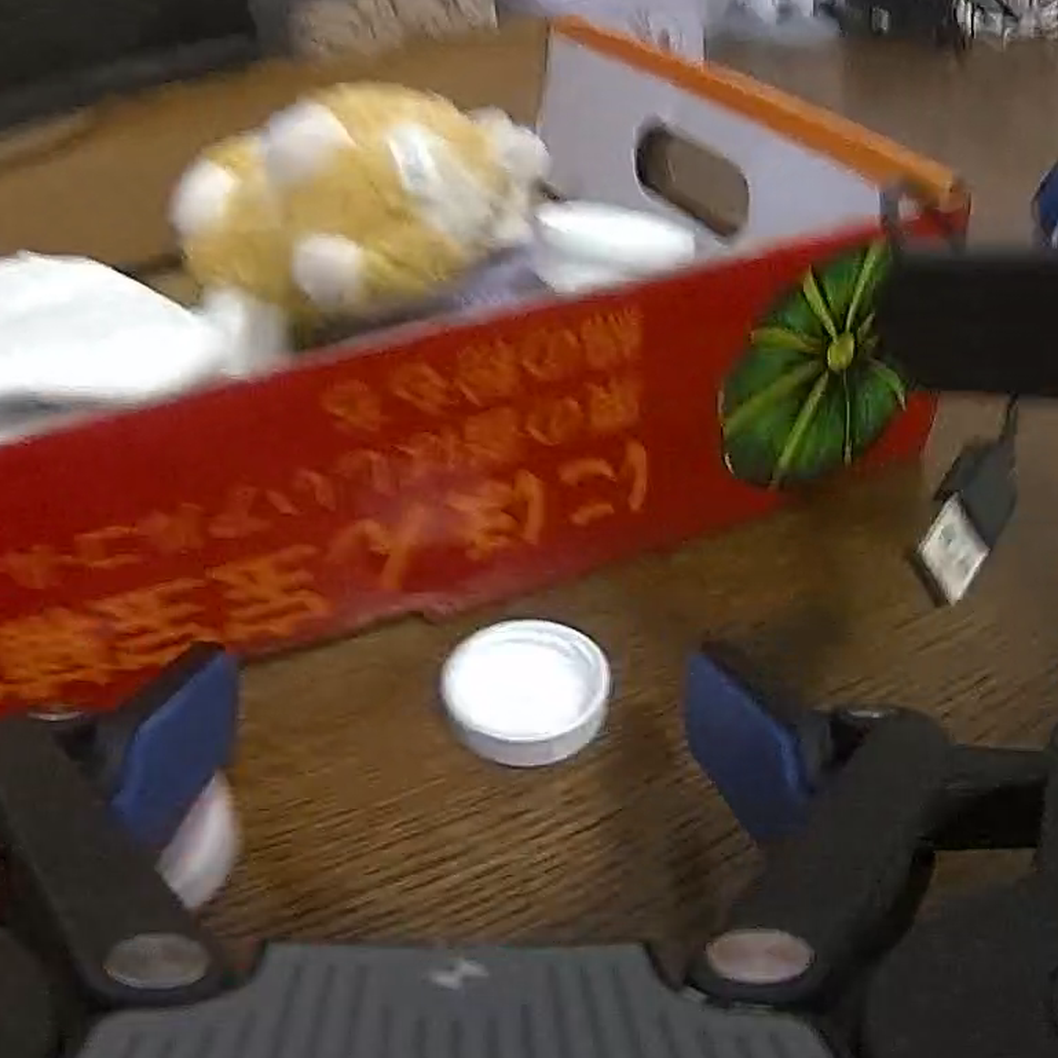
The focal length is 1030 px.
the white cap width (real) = 32mm
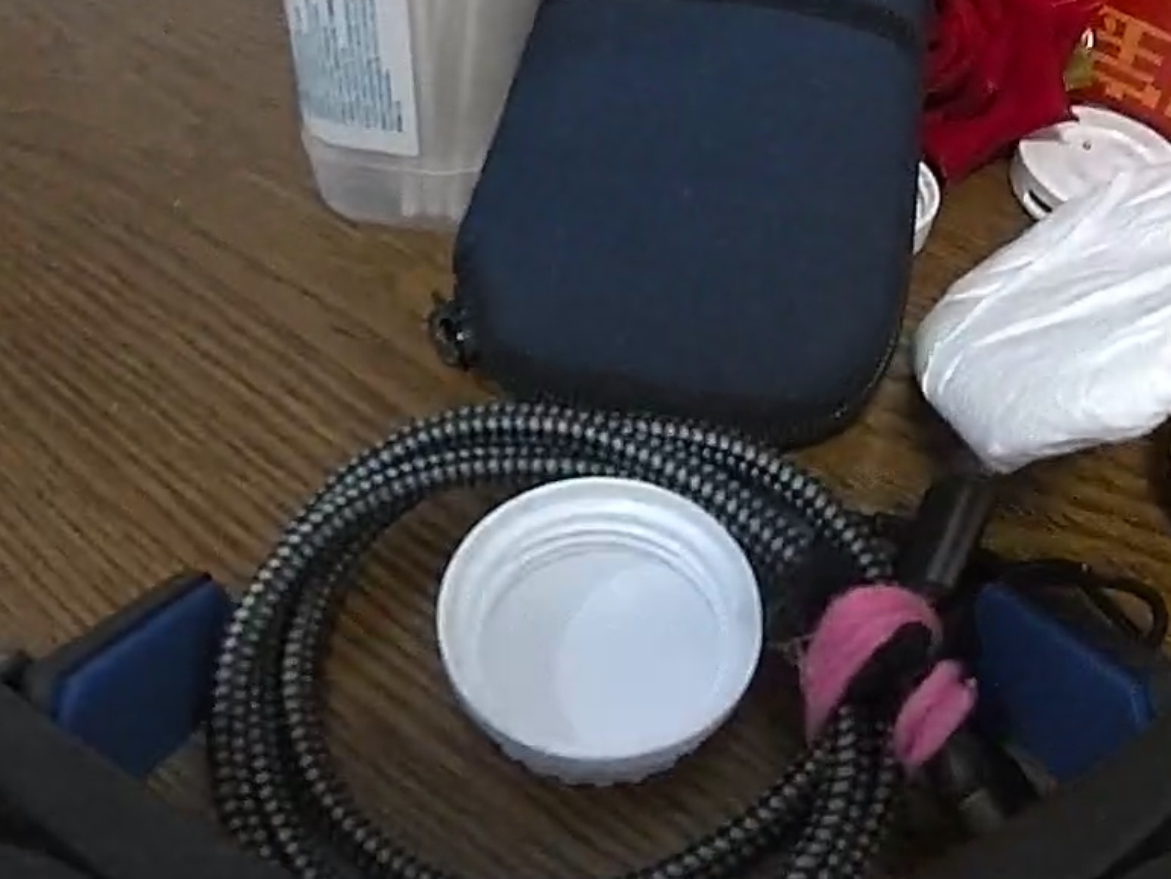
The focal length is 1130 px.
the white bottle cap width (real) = 39mm
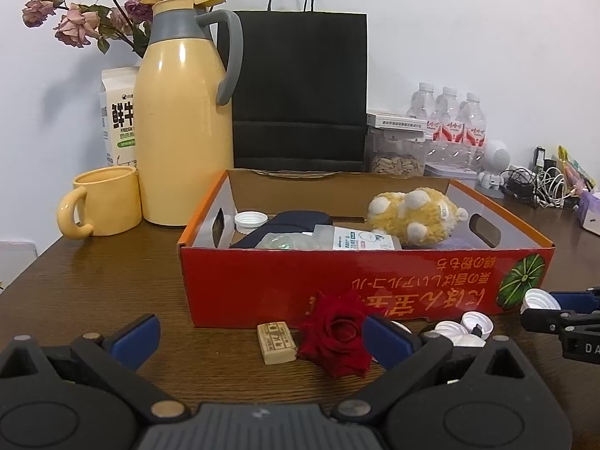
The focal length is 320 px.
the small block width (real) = 23mm
